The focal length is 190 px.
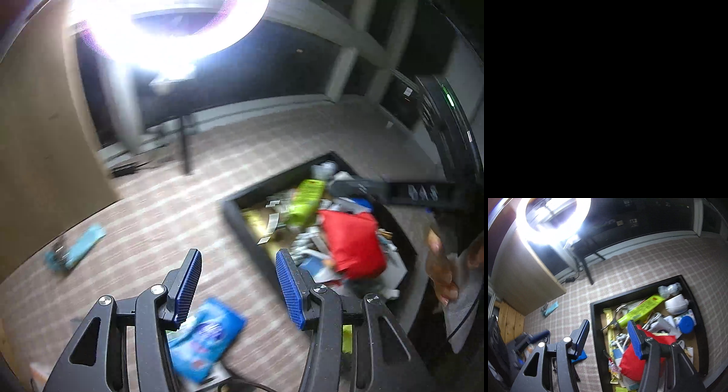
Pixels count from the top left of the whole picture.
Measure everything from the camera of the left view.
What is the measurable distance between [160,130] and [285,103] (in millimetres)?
439

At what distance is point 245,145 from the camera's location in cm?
42.8

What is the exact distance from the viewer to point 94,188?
10.00 inches

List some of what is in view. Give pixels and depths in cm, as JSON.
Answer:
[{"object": "tray", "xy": [242, 222], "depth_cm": 28.7}, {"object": "blue wipes packet", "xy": [205, 340], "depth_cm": 19.4}, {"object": "tube", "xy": [306, 205], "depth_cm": 32.4}]

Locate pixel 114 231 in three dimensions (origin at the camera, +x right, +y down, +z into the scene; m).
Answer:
(-0.215, 0.047, 0.264)

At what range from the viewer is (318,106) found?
2.191 feet

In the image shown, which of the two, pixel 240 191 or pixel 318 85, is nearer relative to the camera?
pixel 240 191

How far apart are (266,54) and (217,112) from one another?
24.7 cm

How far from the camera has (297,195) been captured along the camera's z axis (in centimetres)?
34.6

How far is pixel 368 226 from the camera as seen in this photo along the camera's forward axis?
24.2 cm

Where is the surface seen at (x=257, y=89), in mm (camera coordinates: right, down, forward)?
(55, -368, 511)

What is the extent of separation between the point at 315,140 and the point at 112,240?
563 millimetres

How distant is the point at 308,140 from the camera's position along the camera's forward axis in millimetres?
494

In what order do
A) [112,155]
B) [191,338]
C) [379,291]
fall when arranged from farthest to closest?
[112,155] → [379,291] → [191,338]

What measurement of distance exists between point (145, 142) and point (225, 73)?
280mm

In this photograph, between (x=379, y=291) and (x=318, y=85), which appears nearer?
(x=379, y=291)

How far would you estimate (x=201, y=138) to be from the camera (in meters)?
0.42

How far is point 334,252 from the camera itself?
0.24 m
